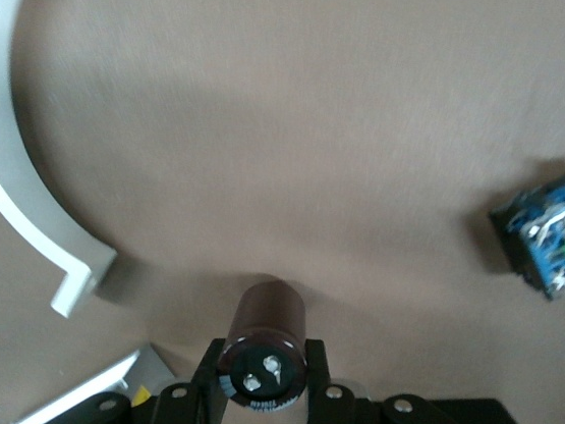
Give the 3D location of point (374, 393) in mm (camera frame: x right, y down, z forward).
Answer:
(43, 86, 182)

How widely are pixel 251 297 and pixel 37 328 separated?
107 millimetres

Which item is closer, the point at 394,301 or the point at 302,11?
the point at 302,11

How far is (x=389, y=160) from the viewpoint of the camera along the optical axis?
161 mm

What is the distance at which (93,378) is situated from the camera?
0.609 feet

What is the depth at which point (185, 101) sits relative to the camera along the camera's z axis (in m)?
0.160

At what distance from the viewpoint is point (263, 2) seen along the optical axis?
0.151m

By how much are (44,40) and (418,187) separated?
0.159m

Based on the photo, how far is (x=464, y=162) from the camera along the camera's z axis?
160 millimetres

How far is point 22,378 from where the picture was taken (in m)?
0.187

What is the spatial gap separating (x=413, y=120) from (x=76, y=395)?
0.636 ft

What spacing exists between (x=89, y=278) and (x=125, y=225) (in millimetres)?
28

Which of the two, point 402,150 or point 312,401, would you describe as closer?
point 312,401

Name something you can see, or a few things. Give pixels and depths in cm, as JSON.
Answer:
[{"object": "capacitor", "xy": [265, 349], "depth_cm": 12.5}]

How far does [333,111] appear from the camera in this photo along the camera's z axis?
6.22 inches

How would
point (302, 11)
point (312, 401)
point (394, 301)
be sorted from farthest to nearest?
point (394, 301) > point (302, 11) > point (312, 401)

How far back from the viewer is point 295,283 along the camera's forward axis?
0.173 m

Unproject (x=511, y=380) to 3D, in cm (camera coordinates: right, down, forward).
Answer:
(10.7, 7.9, 17.8)
